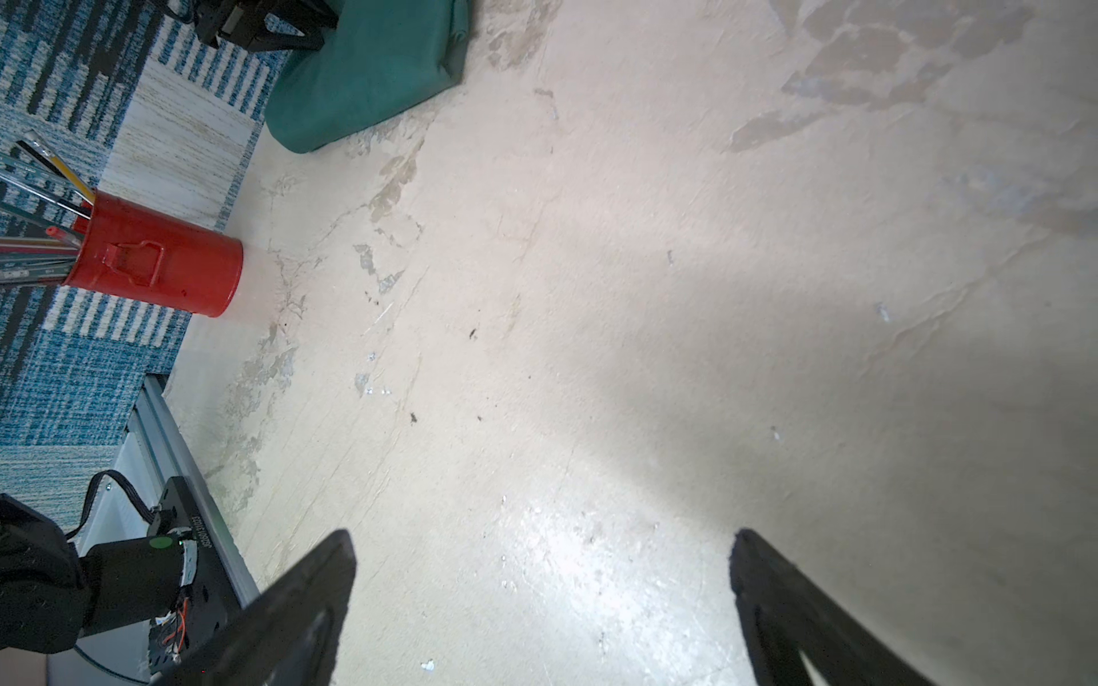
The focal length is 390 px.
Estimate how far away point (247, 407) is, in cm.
36.3
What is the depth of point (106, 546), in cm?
30.9
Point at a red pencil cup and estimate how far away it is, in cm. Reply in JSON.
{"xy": [150, 258], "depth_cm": 36.8}
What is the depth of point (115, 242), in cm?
34.8
